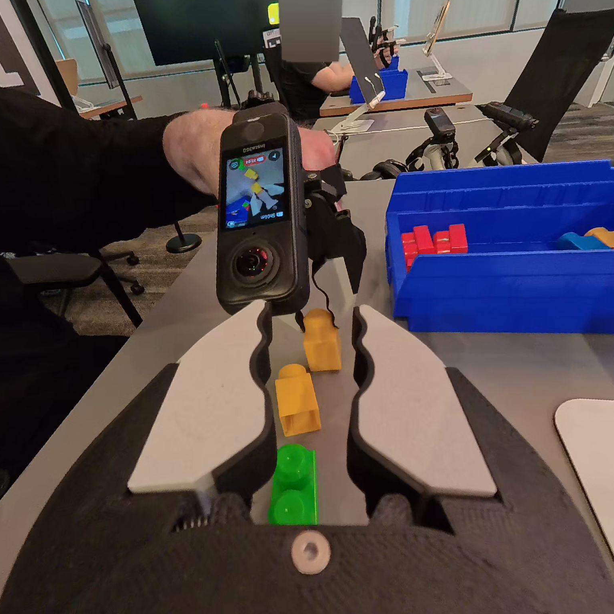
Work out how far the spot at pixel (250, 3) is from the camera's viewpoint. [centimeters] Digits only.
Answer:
313.3
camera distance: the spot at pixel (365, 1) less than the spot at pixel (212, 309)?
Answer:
Nope
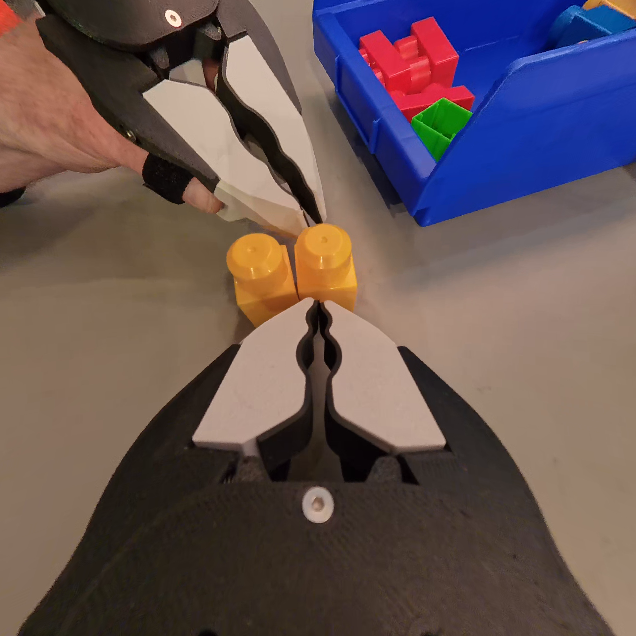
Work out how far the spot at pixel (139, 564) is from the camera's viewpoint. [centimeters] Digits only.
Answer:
4.3
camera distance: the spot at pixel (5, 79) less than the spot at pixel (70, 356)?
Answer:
Yep
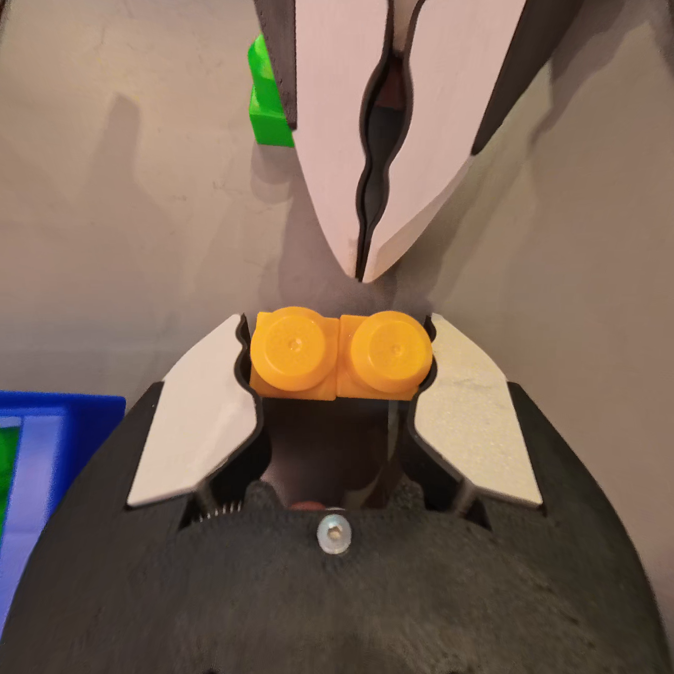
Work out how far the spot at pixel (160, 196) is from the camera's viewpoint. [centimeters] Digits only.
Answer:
15.6
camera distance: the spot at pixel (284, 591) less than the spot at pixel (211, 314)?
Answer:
Yep
